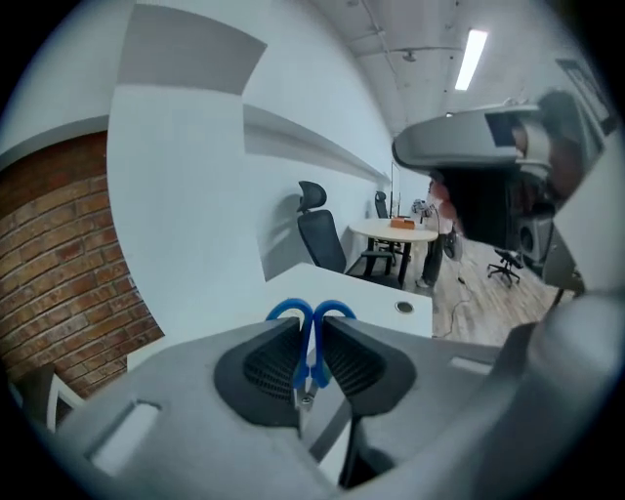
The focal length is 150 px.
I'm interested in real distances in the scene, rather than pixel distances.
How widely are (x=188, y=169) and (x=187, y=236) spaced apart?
190 mm

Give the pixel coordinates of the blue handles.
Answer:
[312, 314]

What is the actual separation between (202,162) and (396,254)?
2.730 metres

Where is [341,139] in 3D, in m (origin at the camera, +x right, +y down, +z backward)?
(0.232, -0.864, -1.010)

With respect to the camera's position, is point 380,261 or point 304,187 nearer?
point 304,187

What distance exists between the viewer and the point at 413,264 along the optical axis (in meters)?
2.148

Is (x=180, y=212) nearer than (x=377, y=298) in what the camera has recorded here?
Yes

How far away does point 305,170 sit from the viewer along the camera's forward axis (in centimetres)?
96.1

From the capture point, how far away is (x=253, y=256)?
0.541 meters

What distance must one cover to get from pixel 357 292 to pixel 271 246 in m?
0.548

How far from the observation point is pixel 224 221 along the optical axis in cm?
42.7

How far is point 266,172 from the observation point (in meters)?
0.716

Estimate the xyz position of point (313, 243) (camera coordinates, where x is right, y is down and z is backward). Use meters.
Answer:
(0.009, -0.020, -0.803)

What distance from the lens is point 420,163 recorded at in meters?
0.075

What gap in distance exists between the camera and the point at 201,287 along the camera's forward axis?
39.3 centimetres

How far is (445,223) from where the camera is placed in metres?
1.198

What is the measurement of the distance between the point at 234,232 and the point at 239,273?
151 millimetres

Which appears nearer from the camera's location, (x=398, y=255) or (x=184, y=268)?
(x=184, y=268)
